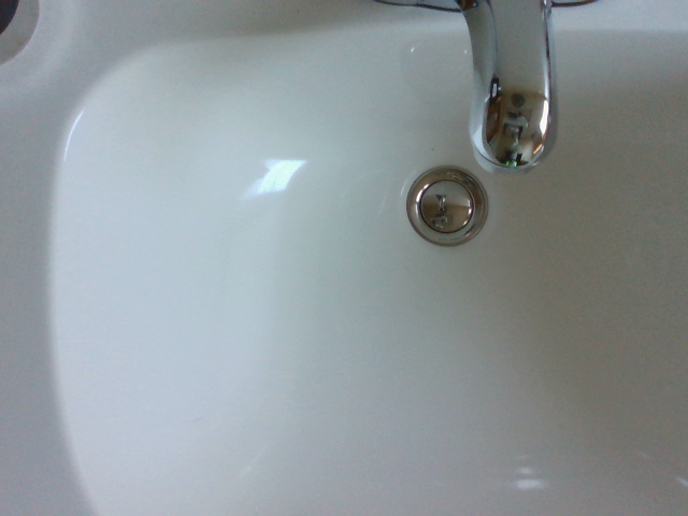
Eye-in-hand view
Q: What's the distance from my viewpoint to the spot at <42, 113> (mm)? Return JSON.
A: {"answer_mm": 327}
